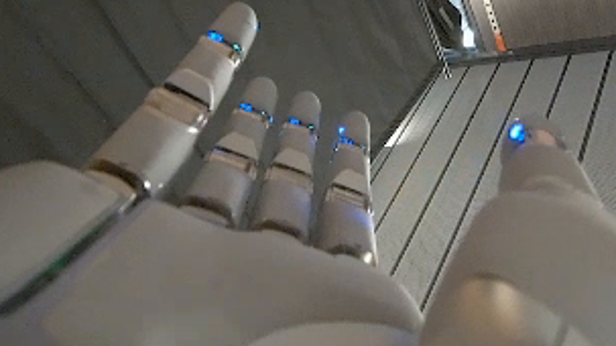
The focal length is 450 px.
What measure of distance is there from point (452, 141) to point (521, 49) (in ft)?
2.417

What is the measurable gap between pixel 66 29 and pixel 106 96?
110mm

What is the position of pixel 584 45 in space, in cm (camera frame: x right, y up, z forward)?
(153.8, 65.0, 228.1)

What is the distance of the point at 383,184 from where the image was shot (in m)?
2.404

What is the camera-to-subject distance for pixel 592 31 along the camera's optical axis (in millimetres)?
2206

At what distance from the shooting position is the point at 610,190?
1.677 meters

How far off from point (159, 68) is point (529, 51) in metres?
2.361

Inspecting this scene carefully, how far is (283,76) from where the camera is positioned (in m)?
1.005

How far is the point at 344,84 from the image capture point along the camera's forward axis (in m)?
1.137

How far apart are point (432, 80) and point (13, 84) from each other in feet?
3.656

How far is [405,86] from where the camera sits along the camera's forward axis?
131.3 cm

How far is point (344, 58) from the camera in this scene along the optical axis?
3.681 feet

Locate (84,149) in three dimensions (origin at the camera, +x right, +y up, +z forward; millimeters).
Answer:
(-346, 39, 758)

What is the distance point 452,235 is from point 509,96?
3.021 feet

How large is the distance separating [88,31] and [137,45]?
3.06 inches

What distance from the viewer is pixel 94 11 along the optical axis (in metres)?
0.724

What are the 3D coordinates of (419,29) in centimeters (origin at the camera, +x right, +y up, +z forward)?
(34.7, 40.9, 131.9)

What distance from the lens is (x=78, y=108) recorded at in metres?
0.740
